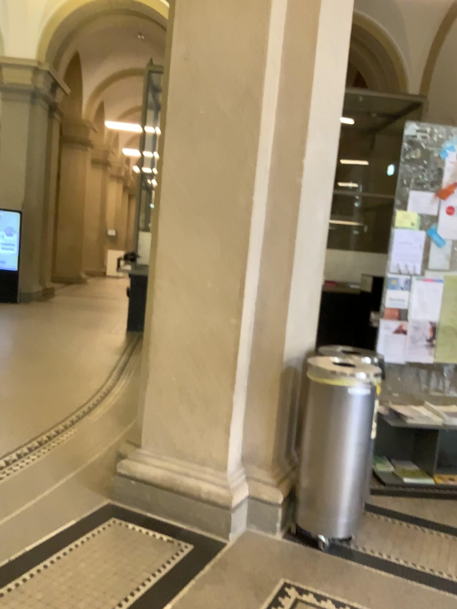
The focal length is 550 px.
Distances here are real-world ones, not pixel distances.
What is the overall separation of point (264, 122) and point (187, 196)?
53 cm

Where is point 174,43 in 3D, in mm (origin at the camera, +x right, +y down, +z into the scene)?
(-278, -1352, 2849)

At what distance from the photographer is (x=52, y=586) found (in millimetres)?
2246

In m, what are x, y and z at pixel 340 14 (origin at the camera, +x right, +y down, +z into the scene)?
(0.57, -1.47, 2.81)

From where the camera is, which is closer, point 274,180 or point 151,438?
point 274,180

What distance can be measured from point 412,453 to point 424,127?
2277 millimetres

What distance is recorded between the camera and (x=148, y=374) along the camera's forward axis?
3001 millimetres

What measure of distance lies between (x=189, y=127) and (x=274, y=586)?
7.23 feet

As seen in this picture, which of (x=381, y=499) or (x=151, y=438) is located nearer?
(x=151, y=438)

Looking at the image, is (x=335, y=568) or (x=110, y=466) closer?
(x=335, y=568)

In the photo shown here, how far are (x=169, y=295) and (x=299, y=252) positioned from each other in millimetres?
734

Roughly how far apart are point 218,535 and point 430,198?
8.46 feet

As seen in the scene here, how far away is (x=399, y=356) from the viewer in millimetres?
3873

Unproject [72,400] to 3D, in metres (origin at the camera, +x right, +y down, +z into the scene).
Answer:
(-1.31, 0.81, 4.64)

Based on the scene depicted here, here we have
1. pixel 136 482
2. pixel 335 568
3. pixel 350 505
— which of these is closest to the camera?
pixel 335 568

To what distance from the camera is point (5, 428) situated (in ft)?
13.0

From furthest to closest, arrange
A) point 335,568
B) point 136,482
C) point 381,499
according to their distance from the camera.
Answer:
point 381,499 > point 136,482 > point 335,568

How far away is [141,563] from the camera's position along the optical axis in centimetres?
245

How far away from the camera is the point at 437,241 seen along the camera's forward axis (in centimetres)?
381

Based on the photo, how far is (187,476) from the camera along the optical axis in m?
2.86

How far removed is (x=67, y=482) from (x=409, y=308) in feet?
8.22

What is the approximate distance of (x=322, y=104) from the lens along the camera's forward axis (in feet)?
9.33

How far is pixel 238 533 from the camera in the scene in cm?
276
